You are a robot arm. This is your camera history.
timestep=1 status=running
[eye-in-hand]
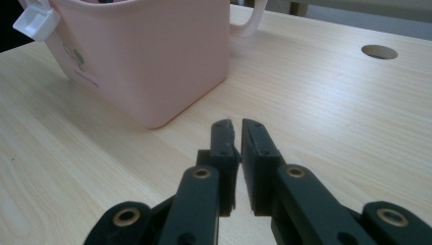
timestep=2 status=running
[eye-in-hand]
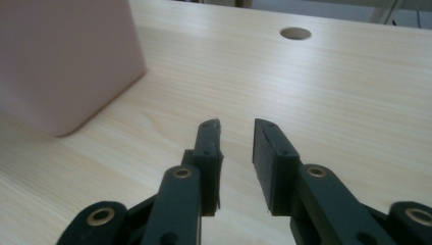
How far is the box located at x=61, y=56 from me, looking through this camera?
188 millimeters
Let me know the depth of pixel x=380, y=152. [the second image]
183 millimeters
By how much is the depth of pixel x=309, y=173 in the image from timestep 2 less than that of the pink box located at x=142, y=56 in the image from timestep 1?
115 millimeters
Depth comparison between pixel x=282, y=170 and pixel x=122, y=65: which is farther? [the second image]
pixel x=122, y=65
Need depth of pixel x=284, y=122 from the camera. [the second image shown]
219 millimeters
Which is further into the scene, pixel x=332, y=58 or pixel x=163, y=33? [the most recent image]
pixel x=163, y=33
